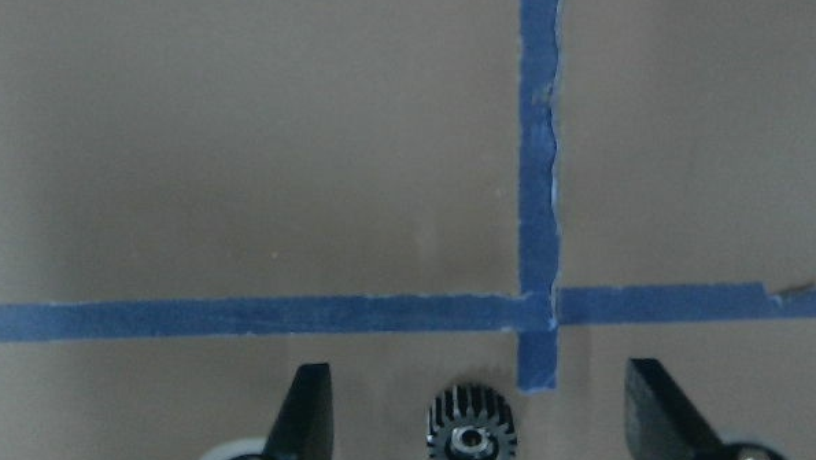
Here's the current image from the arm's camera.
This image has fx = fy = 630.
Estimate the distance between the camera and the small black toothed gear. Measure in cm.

16.2

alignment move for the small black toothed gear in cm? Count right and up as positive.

-0.1, -1.2

